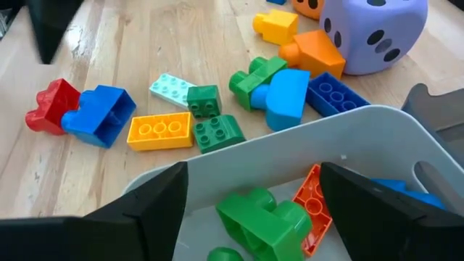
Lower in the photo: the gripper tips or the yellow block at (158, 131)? the gripper tips
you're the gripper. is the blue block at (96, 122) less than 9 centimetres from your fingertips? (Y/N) N
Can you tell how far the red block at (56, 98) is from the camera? 27.4 centimetres
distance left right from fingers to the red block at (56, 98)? 21.9 centimetres to the left
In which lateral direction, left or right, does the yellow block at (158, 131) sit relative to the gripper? left
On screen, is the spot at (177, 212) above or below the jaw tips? below
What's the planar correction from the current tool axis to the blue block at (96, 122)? 15.4 centimetres to the left, 2.1 centimetres down
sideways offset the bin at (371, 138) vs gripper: 9.3 centimetres to the right
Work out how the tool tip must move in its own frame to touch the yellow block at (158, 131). 9.0 centimetres to the left, 3.1 centimetres down, 13.6 centimetres forward
